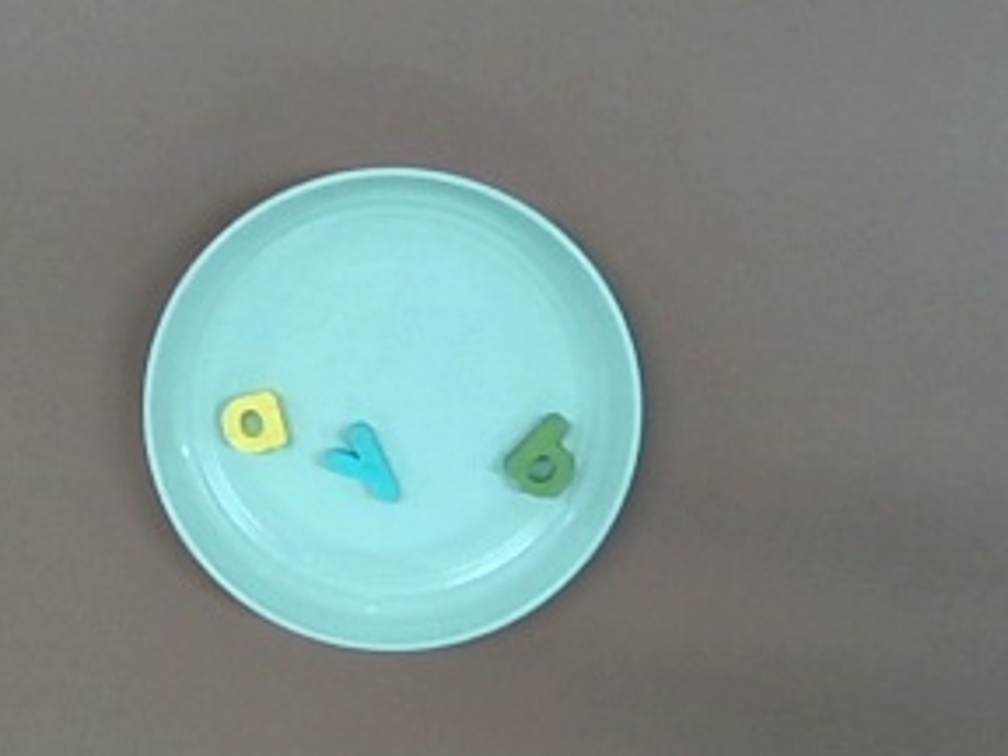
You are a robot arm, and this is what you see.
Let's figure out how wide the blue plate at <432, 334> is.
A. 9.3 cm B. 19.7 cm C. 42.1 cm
B
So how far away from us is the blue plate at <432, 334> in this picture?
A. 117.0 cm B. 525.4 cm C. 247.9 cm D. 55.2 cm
D
